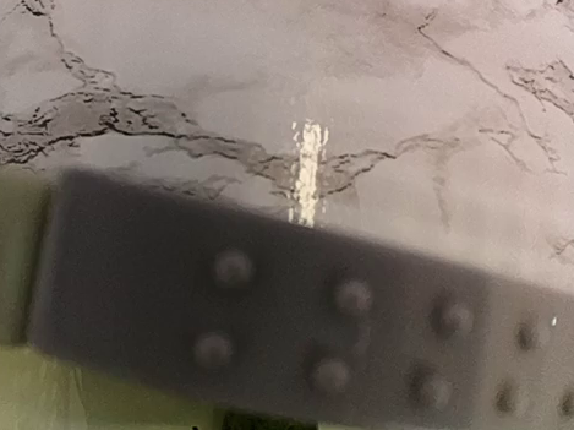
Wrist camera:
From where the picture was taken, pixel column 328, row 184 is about 10.8 cm away.
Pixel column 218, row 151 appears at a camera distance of 10.5 cm.
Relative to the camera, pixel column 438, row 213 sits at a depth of 11.1 cm.
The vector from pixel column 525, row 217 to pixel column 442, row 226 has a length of 3.1 cm.
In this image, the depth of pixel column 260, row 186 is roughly 10.6 cm.
